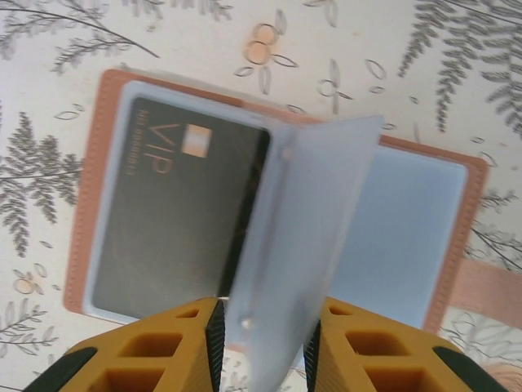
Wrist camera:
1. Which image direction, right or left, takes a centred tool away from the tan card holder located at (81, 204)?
Right
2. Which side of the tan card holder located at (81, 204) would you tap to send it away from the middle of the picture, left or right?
Right
